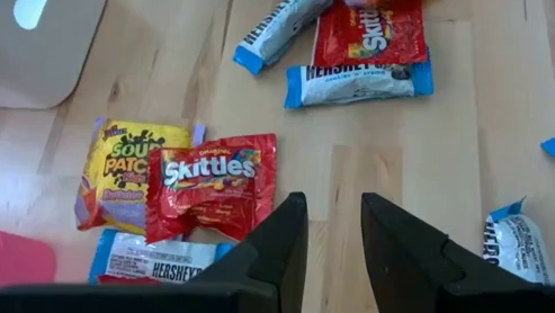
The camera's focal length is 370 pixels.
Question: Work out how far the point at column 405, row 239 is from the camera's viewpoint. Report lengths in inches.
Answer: Around 2.9in

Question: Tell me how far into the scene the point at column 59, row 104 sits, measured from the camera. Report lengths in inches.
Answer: Around 11.7in

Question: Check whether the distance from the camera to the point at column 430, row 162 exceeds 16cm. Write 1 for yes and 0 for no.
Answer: 1

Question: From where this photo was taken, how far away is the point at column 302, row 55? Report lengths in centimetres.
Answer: Around 25.4cm

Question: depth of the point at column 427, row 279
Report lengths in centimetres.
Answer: Around 6.2cm

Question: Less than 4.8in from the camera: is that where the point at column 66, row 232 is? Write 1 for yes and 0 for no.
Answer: 0

